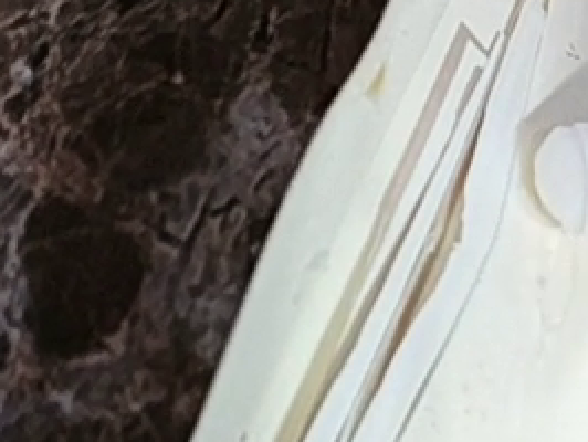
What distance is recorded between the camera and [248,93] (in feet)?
0.33

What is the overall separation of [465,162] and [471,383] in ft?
0.12

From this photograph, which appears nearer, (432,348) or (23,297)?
(23,297)

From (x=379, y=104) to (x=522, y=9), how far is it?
0.05m

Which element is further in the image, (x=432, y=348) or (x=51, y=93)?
(x=432, y=348)

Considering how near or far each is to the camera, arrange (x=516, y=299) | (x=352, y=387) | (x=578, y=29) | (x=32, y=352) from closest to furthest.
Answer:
(x=32, y=352) < (x=352, y=387) < (x=516, y=299) < (x=578, y=29)

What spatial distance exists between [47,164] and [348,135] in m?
0.05

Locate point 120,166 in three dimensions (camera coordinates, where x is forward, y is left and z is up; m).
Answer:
(0.088, 0.020, 0.007)

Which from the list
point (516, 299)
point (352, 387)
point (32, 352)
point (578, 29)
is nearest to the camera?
point (32, 352)

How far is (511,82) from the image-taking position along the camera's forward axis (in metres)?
0.14

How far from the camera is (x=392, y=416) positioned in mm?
109

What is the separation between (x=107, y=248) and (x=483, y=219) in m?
0.07

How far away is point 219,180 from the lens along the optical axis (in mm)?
96

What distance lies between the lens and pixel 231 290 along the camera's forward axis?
0.312 ft

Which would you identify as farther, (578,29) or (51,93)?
(578,29)

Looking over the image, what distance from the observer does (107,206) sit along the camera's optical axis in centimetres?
8.6

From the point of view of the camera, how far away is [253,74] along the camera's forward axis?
0.10 metres

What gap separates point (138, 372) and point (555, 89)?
0.10 m

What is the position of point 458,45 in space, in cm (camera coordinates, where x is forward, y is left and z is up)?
(12.9, -2.9, 3.1)

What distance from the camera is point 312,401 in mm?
100

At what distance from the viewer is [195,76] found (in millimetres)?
96

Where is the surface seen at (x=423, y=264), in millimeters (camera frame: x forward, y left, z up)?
(117, -20, -7)
